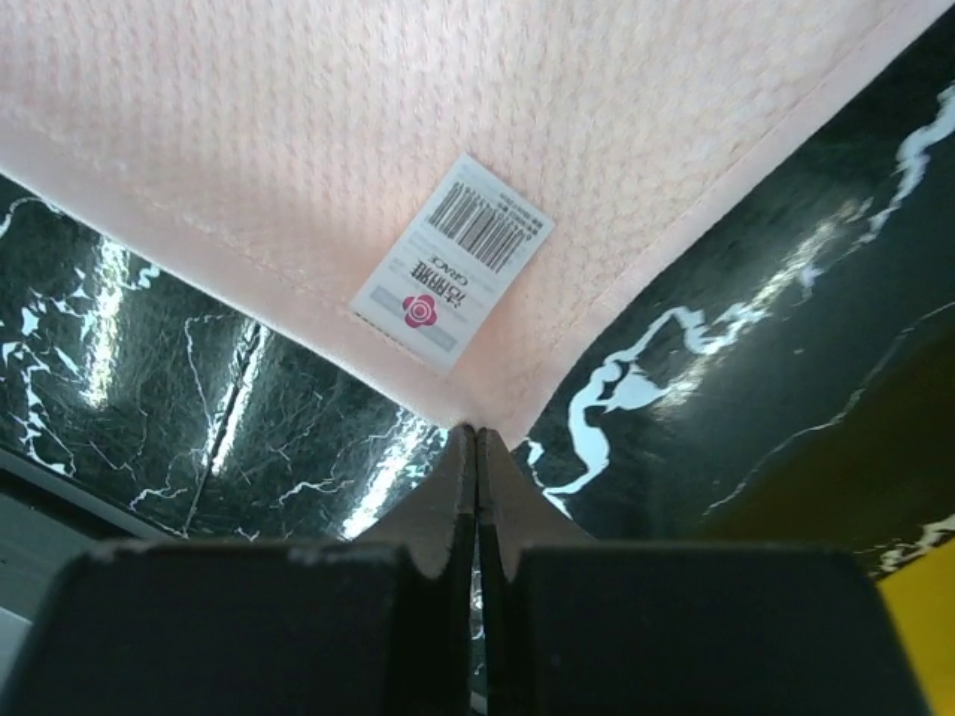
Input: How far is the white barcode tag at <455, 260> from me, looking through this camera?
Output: 16.0 centimetres
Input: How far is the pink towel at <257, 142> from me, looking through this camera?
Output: 15.6 centimetres
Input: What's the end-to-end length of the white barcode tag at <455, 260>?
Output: 5.0 centimetres
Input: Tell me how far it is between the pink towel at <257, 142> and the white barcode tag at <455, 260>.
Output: 6.2 centimetres
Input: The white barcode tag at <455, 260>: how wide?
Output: 3.1 centimetres
